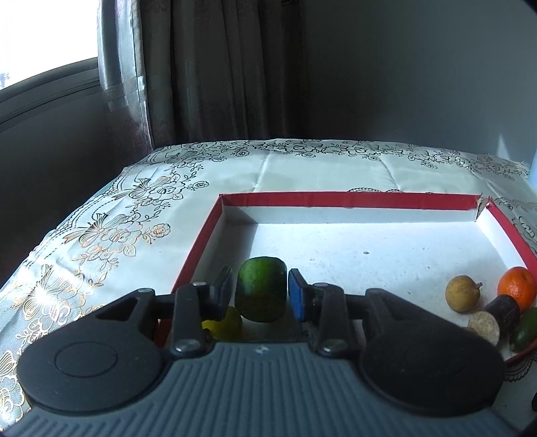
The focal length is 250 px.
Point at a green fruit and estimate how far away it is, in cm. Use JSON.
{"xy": [261, 279], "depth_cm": 13.7}
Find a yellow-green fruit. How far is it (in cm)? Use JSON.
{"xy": [228, 329], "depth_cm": 12.5}
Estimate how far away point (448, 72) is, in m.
0.696
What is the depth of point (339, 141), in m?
0.488
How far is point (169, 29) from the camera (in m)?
0.467
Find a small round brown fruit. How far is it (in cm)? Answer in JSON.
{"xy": [463, 293], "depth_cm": 13.1}
